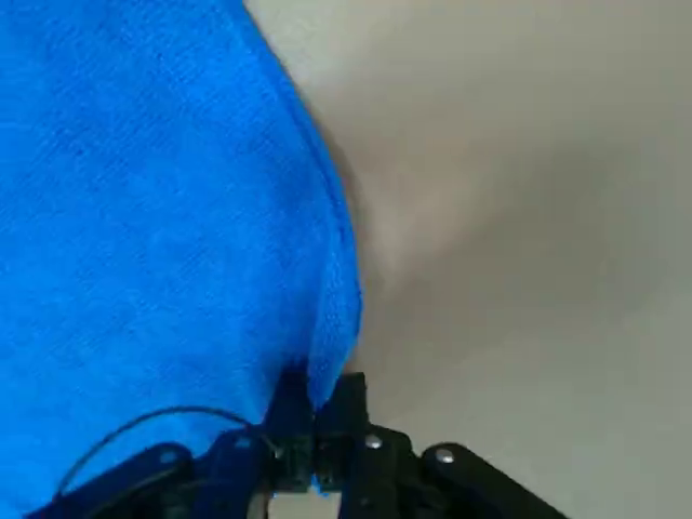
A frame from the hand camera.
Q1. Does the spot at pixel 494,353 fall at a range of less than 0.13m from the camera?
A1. nope

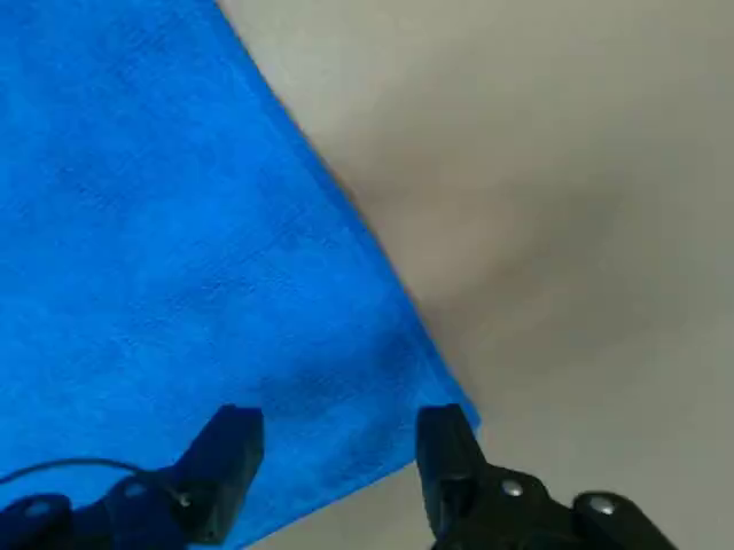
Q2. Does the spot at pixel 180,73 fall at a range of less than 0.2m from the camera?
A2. yep

